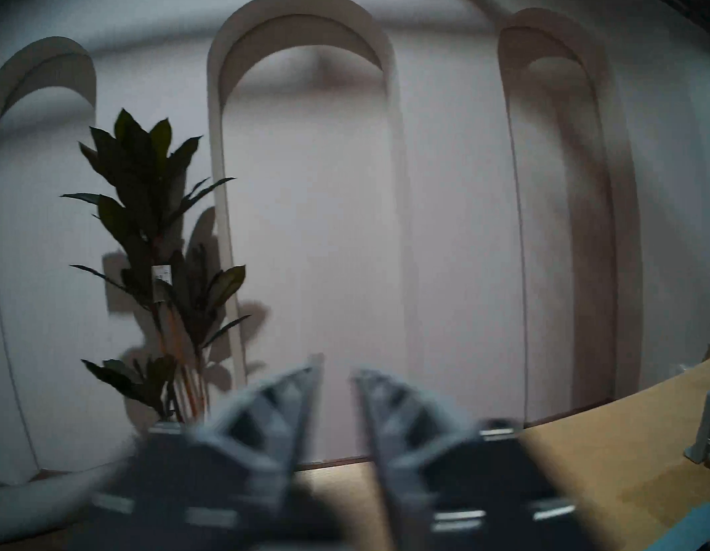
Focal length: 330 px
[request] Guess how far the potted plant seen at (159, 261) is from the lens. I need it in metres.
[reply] 1.117
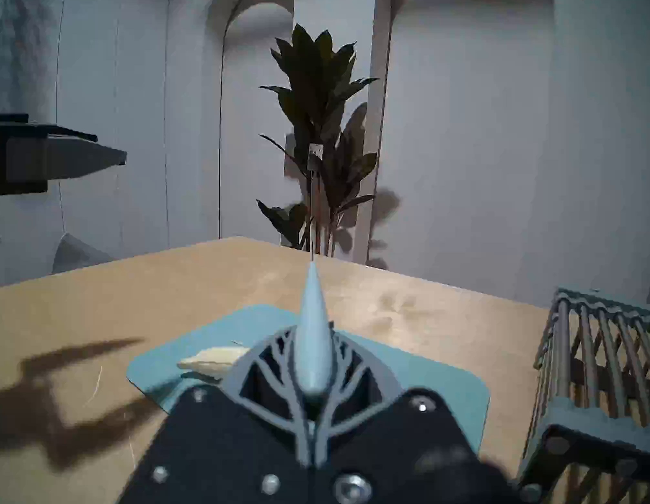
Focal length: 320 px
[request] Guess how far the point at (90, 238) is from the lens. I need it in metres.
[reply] 2.014
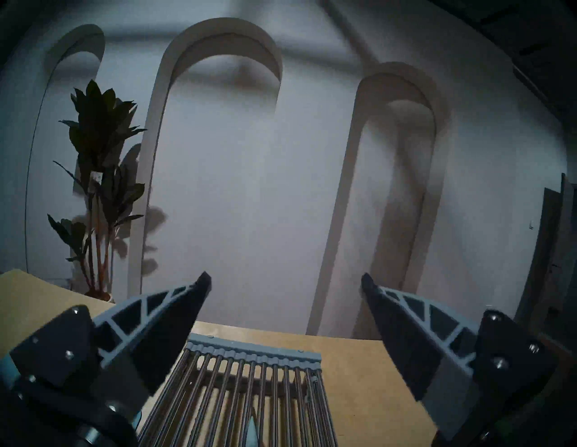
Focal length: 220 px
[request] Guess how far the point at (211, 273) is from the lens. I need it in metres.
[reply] 1.622
